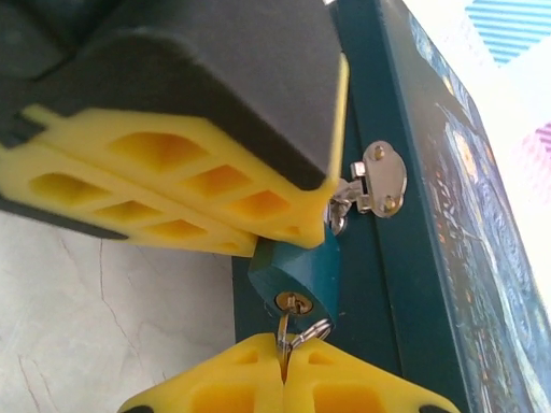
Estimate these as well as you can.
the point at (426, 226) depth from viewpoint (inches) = 4
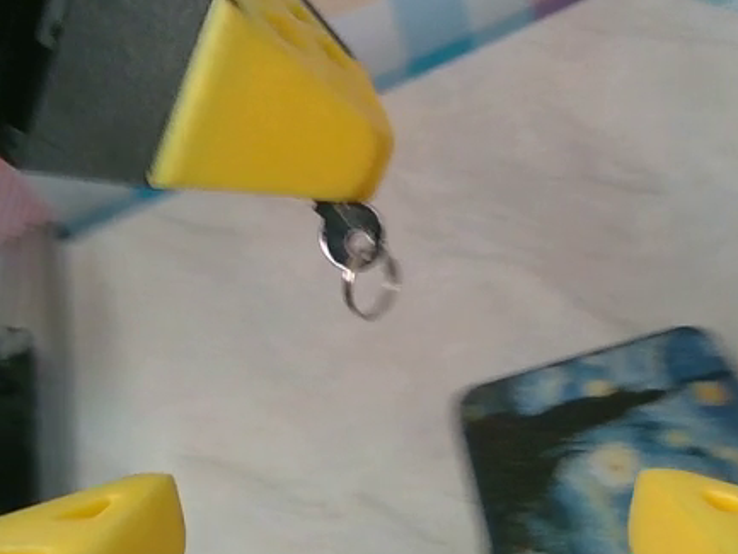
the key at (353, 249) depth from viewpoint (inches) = 5
